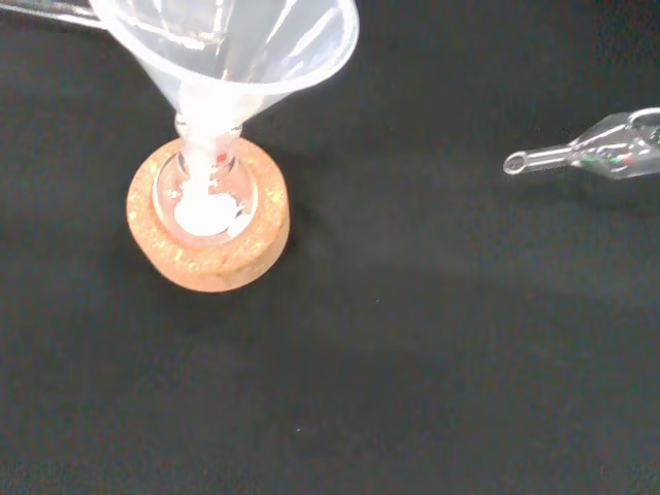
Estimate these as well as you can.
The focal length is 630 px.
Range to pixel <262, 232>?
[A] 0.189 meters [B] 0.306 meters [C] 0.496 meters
[B] 0.306 meters
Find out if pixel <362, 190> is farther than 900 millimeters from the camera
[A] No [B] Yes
[A] No
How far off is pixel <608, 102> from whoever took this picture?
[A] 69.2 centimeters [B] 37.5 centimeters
[B] 37.5 centimeters
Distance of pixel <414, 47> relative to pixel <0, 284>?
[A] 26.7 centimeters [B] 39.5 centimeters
[A] 26.7 centimeters
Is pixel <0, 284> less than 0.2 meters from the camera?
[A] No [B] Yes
[A] No
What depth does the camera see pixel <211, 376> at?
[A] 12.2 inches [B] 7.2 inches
[A] 12.2 inches
